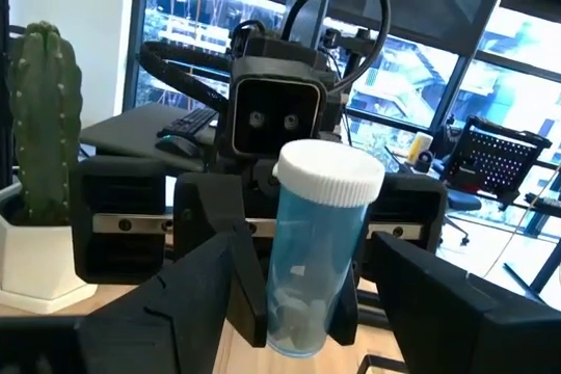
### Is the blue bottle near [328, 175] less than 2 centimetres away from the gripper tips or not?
No.

